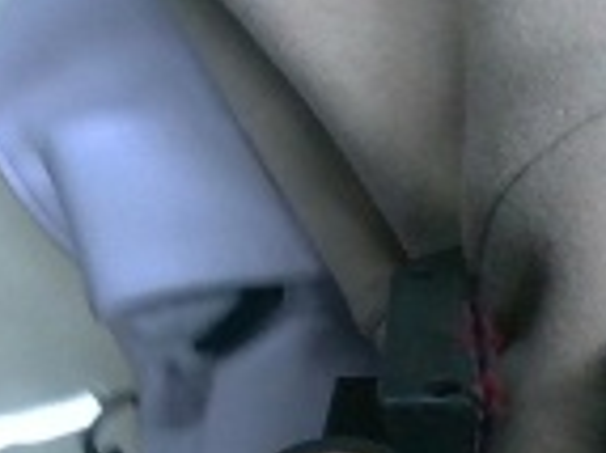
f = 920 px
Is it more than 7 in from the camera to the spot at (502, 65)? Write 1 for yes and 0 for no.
0
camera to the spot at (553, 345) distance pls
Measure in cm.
Maybe 8.8 cm.
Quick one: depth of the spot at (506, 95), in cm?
Somewhere near 9.5 cm.
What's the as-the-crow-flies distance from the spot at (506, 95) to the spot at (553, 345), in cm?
Approximately 2.6 cm.
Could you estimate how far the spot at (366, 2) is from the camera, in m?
Somewhere near 0.107 m.
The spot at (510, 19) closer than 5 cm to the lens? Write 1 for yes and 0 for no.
0
